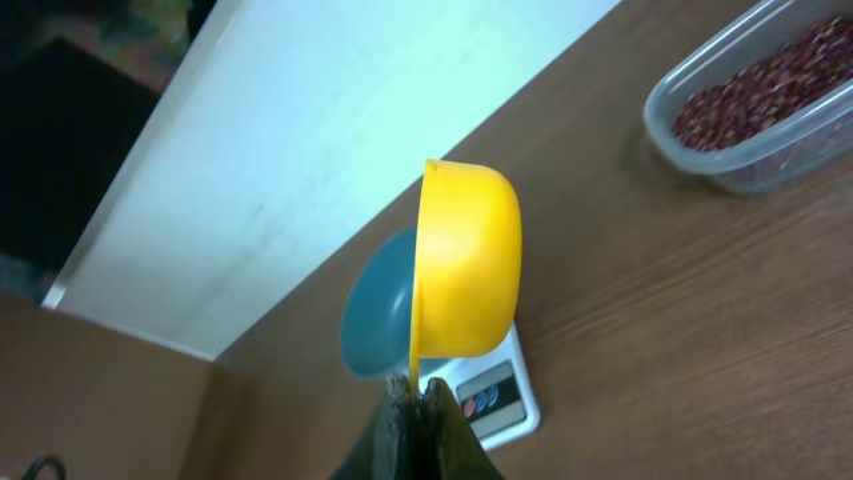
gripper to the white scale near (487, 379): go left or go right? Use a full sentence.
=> With respect to the fingers, the white scale near (487, 379) is located on the right.
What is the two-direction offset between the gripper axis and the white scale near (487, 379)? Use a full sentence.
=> To center the white scale near (487, 379) on the tool axis, the gripper moves 0.059 m right and 0.218 m down.
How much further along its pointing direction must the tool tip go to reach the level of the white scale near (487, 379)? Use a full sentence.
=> Ignoring sideways offset, the white scale near (487, 379) is ahead of the fingertips along the approach axis by 0.245 m.
